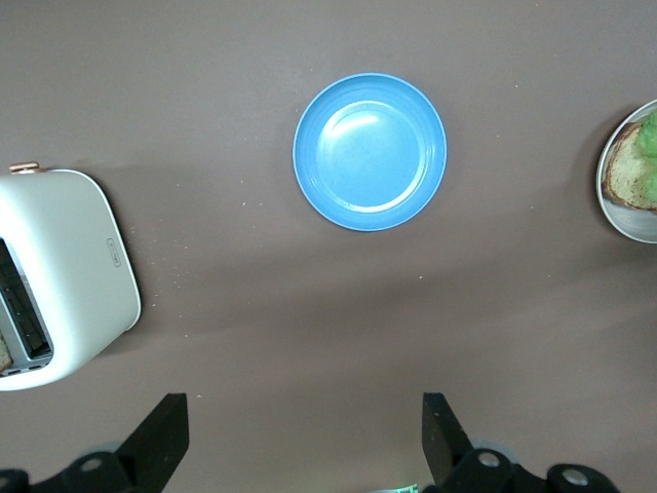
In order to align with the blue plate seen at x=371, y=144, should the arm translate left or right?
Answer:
right
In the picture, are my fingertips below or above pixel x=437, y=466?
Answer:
above
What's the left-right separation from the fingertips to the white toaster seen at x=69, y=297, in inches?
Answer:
10.4 in left
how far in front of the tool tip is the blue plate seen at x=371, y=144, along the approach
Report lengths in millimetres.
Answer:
373 mm
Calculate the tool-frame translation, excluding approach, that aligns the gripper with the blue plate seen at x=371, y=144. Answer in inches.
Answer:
2.4 in right, then 6.7 in up
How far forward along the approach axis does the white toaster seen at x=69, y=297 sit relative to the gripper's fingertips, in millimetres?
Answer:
246 mm
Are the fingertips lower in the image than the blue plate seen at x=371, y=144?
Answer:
yes
